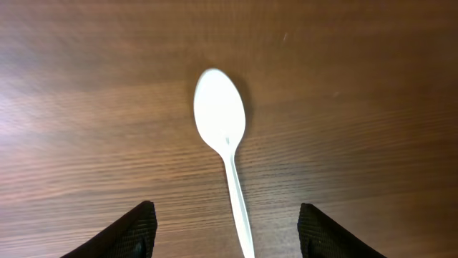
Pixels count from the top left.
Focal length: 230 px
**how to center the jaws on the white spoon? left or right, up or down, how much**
0.7 cm to the left, then 1.6 cm up

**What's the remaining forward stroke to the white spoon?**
~9.1 cm

